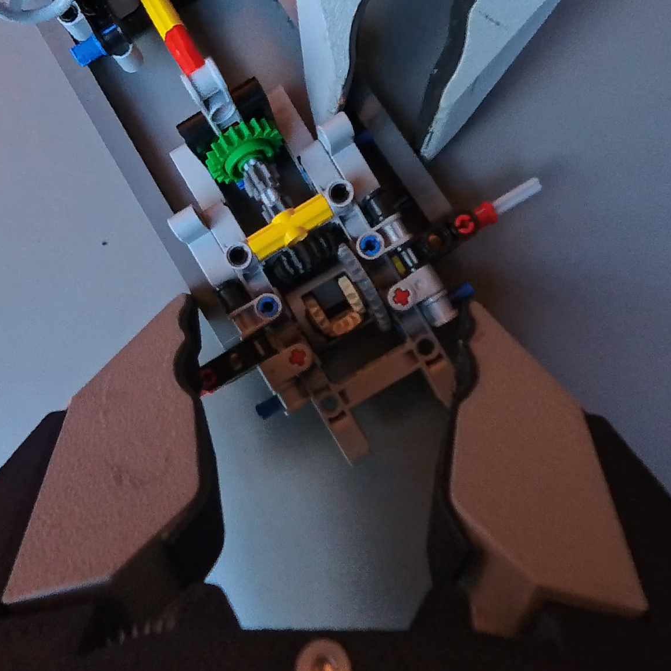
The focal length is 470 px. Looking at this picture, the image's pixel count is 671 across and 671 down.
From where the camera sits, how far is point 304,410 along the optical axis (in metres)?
0.151

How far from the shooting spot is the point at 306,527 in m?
0.150

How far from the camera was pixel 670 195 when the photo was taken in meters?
0.156

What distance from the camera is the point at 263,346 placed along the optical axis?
5.02 inches

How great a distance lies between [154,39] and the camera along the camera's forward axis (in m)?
0.154

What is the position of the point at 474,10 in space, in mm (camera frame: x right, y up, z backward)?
(33, 79, -116)

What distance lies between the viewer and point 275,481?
0.493 ft

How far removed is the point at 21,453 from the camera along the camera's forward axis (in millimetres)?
79

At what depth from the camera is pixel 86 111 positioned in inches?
5.84

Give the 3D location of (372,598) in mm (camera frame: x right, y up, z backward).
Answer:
(11, -85, -150)

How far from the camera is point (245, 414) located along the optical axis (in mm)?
151

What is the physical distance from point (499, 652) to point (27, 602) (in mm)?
58

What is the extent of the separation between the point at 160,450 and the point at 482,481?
5.4 cm

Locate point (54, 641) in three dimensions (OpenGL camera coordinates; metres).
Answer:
(-0.034, -0.037, -0.054)
